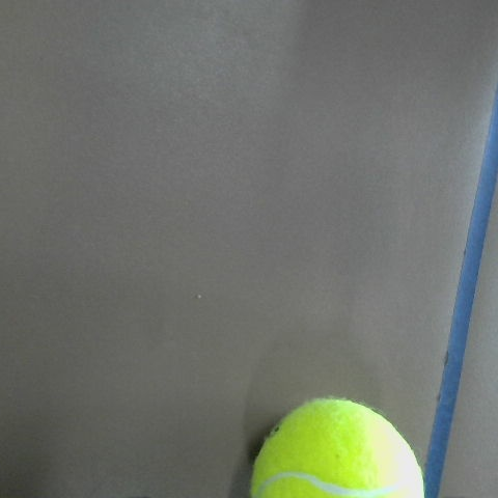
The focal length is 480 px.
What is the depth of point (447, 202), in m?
0.25
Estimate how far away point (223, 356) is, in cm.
22.4
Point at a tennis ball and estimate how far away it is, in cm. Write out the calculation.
Location: (333, 446)
Edges: (261, 448), (410, 448)
Size in pixels = 410 - 261 = 149 px
Actual size ≈ 5.8 cm
Distance from the camera = focal length * actual size / size in pixels = 480 * 5.8 / 149 = 18.7 cm
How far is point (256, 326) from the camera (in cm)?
22.7
